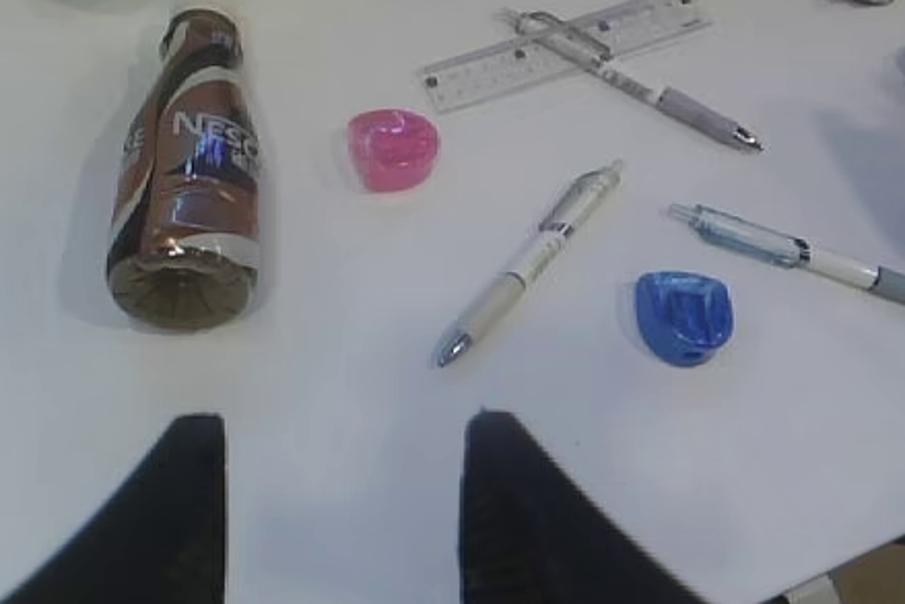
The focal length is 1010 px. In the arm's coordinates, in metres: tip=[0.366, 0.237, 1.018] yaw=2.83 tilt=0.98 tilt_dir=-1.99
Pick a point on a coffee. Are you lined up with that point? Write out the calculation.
Coffee: at (190, 172)
Spot straight below the gripper: below the picture
Error right in the picture ≈ -0.026 m
Error up in the picture ≈ 0.193 m
Picture right, in the arm's axes = (cos(yaw), sin(yaw)) = (cos(2.83), sin(2.83)) = (-0.952, 0.307)
Picture up, in the arm's axes = (-sin(yaw), cos(yaw)) = (-0.307, -0.952)
Move = error right × picture right + error up × picture up = -0.026 × (-0.952, 0.307) + 0.193 × (-0.307, -0.952) = (-0.034, -0.192) m
Goal = tip + move = (0.366, 0.237) + (-0.034, -0.192) = (0.332, 0.045) m
Length of the move = √((-0.034)² + (-0.192)²) = 0.195 m
Lined up (within 0.02 m)? 0.195 ≥ 0.02, so no
